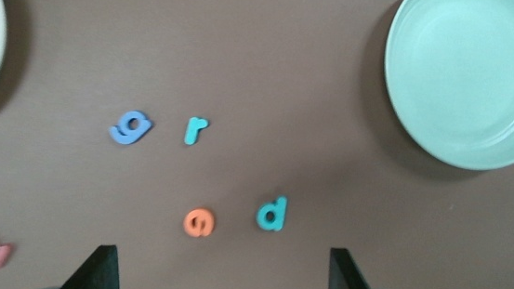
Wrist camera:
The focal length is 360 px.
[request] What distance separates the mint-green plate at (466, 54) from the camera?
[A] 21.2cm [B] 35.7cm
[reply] B
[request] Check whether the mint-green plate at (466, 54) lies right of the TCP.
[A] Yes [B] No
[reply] A
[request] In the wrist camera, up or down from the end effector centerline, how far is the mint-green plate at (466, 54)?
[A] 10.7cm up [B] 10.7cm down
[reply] A
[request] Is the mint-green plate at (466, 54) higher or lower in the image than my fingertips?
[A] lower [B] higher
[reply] B
